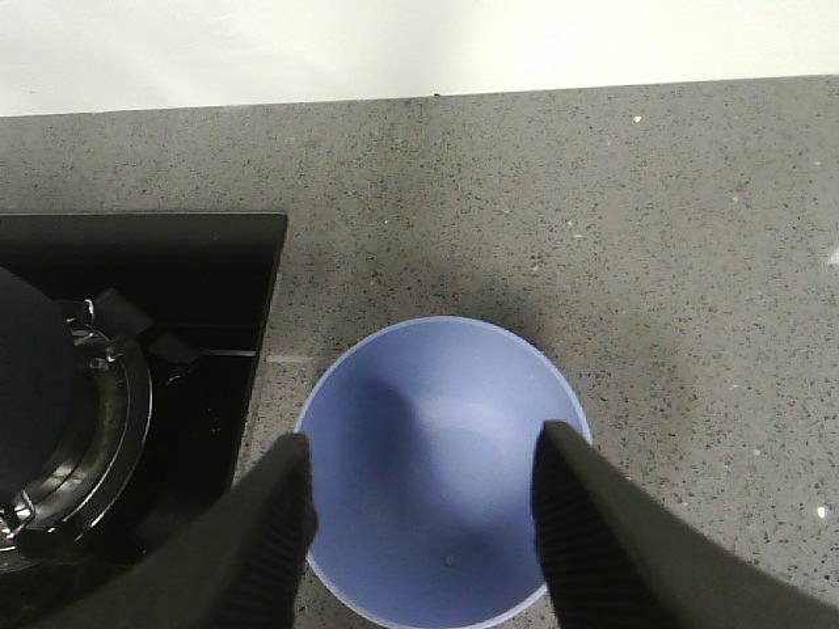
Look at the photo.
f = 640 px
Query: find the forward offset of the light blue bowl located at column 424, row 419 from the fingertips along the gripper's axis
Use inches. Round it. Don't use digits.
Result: nine inches
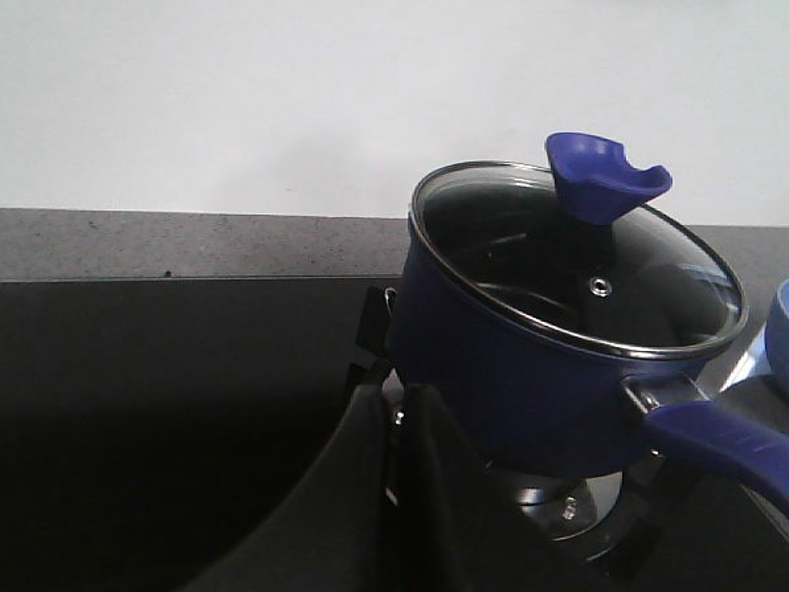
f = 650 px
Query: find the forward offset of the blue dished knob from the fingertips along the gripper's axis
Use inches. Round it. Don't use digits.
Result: seven inches
